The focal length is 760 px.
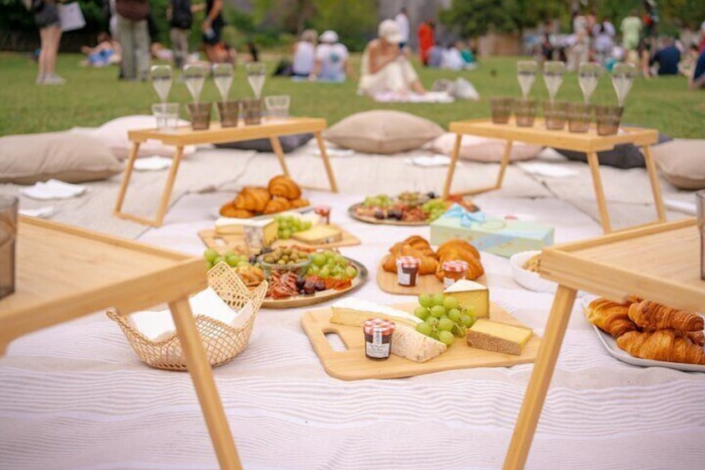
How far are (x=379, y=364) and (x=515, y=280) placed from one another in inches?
42.1

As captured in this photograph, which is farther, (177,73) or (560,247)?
(177,73)

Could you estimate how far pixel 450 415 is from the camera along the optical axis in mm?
2035

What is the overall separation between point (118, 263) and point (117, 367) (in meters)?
0.98

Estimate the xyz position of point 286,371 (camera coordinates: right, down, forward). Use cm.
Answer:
(-20, 41, 228)

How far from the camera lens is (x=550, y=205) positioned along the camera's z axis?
467 centimetres

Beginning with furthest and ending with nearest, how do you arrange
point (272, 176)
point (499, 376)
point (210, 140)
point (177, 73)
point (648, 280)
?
point (177, 73) > point (272, 176) > point (210, 140) > point (499, 376) > point (648, 280)

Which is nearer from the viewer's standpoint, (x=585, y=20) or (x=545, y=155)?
(x=545, y=155)

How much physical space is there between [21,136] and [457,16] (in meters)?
29.6

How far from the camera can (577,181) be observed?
17.6 feet

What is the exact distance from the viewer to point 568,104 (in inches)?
159

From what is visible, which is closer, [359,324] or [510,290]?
[359,324]

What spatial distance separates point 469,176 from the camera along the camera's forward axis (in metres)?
5.58

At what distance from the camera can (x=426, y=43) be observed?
19346 millimetres

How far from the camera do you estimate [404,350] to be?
2.33 metres

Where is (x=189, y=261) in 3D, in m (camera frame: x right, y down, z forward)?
(-0.30, 0.05, 1.42)

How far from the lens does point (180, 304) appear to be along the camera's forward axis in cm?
145

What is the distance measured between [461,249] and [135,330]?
1.49m

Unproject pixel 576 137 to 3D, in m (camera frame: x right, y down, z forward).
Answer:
(1.12, -0.49, 3.82)

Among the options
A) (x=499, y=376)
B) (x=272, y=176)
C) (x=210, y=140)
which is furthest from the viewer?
(x=272, y=176)

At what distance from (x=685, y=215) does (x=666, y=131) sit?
3.32m

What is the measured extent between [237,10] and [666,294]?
34.0 metres

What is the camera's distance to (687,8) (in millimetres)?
25676
